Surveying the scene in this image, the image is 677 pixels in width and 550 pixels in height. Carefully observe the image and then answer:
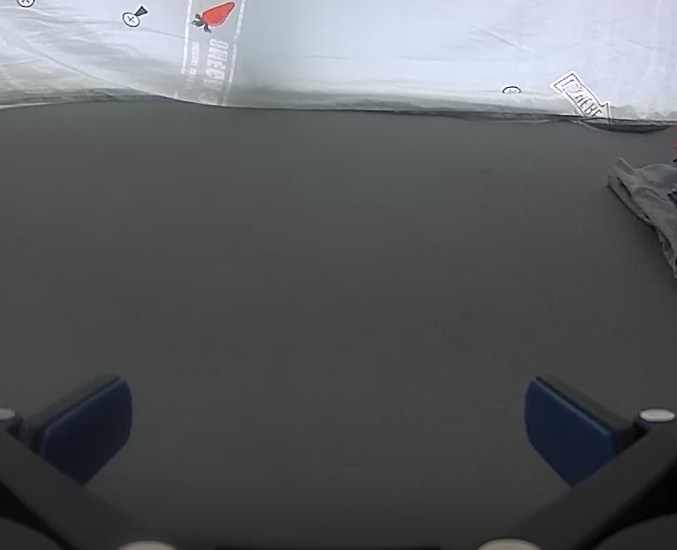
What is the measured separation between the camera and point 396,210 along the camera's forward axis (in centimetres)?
68.3

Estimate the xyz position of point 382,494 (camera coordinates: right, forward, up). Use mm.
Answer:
(29, 393, -148)

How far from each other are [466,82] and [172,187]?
0.459 m

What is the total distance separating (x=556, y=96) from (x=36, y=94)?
0.856 m

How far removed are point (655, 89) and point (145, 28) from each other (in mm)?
815

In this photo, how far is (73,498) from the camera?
67 millimetres

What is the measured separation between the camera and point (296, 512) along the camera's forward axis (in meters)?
0.379

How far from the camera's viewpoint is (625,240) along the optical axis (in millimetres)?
648

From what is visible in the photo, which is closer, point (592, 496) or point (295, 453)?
point (592, 496)

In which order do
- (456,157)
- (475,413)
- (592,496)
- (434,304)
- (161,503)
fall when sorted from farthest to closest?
(456,157) → (434,304) → (475,413) → (161,503) → (592,496)

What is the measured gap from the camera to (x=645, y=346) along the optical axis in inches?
19.95

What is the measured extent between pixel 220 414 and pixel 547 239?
0.401 meters

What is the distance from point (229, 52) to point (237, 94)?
0.071 metres

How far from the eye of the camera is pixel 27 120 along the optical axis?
0.874 meters

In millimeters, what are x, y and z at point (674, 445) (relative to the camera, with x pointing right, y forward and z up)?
(50, 79, -27)

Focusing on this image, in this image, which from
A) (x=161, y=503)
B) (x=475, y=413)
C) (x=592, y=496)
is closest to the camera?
(x=592, y=496)

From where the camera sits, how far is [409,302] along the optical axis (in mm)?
554

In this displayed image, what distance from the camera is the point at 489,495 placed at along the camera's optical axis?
389 millimetres

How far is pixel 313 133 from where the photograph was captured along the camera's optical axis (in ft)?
2.771

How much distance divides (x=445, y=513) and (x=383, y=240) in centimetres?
32.0

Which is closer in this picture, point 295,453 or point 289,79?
point 295,453

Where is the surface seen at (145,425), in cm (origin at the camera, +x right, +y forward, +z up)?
(-14.2, 42.9, -11.3)

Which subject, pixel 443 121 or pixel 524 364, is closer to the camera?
pixel 524 364
